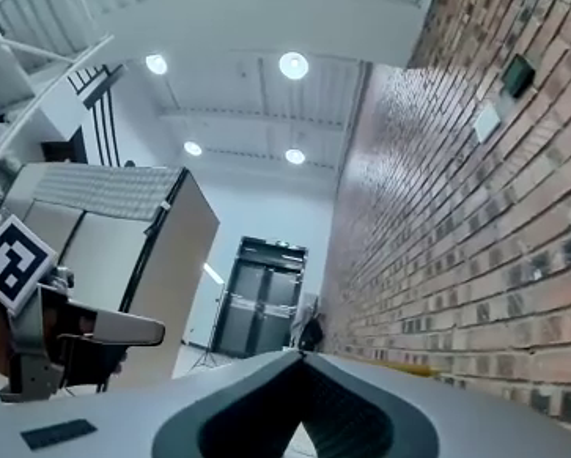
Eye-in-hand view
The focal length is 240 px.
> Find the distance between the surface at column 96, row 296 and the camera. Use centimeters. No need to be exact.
135cm.
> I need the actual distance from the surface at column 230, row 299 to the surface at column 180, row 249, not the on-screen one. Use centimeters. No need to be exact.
427cm.
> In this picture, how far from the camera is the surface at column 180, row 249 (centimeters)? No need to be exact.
183cm.
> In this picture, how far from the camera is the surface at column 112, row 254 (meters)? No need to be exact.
1.48m.
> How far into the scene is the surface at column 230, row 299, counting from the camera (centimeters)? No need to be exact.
576cm.
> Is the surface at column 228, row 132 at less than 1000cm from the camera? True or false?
True.
